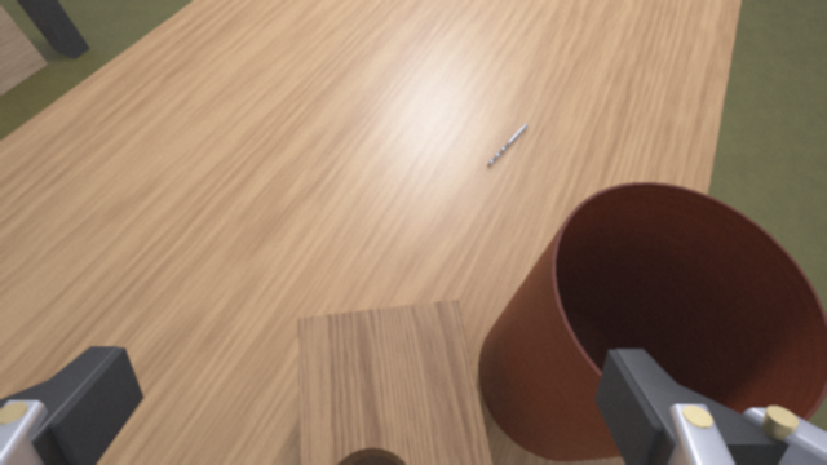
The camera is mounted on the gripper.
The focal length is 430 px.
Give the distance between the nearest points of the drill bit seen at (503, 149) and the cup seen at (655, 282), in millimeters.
About 123 mm
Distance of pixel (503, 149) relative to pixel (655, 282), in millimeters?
About 178 mm
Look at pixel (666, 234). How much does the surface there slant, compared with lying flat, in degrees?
About 90°
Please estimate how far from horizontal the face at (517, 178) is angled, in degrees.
About 0°
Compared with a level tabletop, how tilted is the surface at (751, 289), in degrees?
About 90°
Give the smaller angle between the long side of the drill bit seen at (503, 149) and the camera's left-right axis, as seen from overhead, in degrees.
About 51°
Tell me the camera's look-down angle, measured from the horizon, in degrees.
About 60°
